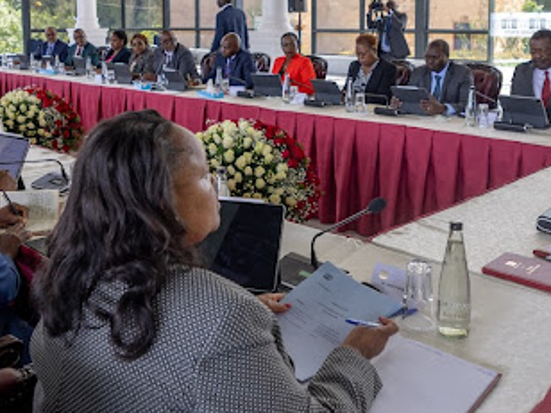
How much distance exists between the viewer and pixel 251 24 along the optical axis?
525 inches

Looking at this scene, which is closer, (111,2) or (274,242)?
(274,242)

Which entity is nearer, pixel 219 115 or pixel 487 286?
pixel 487 286

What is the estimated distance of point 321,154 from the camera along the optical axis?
4617 millimetres

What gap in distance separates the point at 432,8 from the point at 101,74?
15.6 feet

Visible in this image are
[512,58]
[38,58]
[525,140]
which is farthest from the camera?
[38,58]

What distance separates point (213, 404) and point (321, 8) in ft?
35.4

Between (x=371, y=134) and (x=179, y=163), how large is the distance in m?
3.39

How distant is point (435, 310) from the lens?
1.46 meters

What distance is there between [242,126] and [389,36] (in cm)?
466

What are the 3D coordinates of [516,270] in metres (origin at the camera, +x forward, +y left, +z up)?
(1.67, -0.60, -0.16)

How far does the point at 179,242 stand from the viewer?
100 centimetres

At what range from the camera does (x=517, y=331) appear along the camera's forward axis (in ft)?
4.56

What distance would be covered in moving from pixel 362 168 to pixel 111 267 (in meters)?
3.55

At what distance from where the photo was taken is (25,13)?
40.0 ft

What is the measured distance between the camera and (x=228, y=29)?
814 centimetres

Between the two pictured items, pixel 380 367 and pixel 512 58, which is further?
pixel 512 58

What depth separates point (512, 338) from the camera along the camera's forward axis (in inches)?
53.5

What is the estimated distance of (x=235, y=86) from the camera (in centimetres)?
637

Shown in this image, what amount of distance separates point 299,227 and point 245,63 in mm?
5043

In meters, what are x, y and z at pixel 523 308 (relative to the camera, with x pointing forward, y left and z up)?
(1.49, -0.55, -0.22)

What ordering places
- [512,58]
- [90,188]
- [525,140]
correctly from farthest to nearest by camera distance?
1. [512,58]
2. [525,140]
3. [90,188]

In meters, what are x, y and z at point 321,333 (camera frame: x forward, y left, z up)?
(1.35, -0.09, -0.24)
